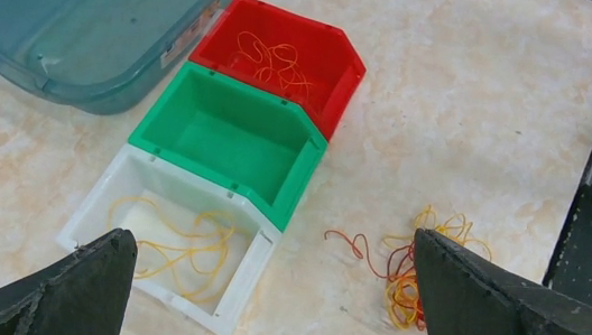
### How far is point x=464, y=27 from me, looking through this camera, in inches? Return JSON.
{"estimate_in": 27.4}

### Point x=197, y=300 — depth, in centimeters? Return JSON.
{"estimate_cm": 49.0}

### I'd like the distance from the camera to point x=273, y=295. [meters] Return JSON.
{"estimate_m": 0.501}

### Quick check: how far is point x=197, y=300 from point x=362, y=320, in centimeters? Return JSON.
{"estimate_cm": 17.0}

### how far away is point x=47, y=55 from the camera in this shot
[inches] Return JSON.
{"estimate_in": 25.1}

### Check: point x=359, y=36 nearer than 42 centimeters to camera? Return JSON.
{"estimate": false}

